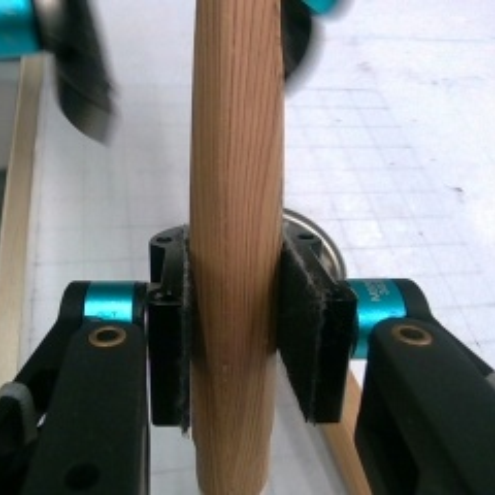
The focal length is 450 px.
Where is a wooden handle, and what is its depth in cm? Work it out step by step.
Location: (236, 211)
Edge pixels: (190, 247), (279, 247)
Size in the image = 279 − 190 = 89 px
Actual size ≈ 1.7 cm
Depth = focal length × actual size ÷ size in the image = 450 × 1.7 ÷ 89 = 8.6 cm
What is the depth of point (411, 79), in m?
0.35
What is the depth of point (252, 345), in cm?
8.9
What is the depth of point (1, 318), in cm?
20.7
